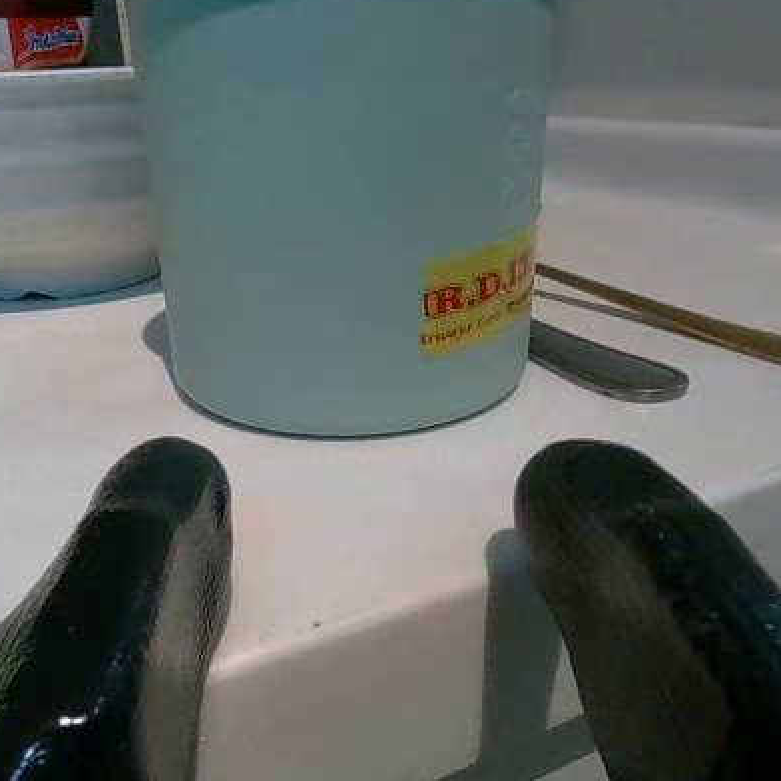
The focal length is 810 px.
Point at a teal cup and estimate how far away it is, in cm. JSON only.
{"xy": [347, 104], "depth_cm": 12.9}
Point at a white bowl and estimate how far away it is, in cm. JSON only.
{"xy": [6, 174], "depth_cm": 22.0}
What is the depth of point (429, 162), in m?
0.13
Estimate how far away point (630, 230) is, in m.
0.33
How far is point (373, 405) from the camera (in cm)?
15.3
